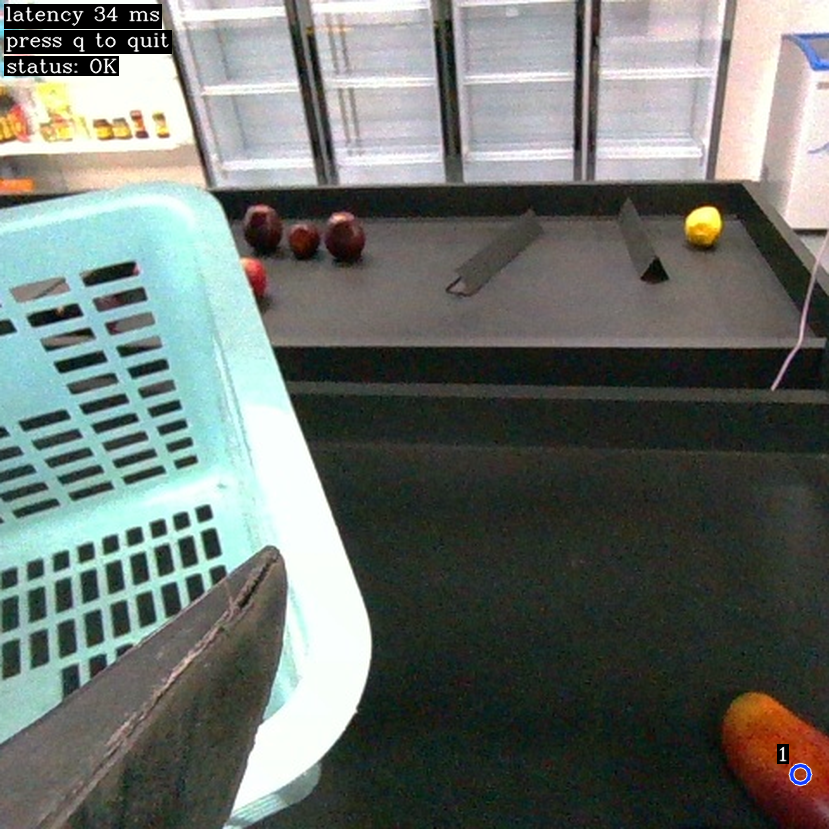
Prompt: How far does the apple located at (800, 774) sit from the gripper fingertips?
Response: roughly 42.0 cm

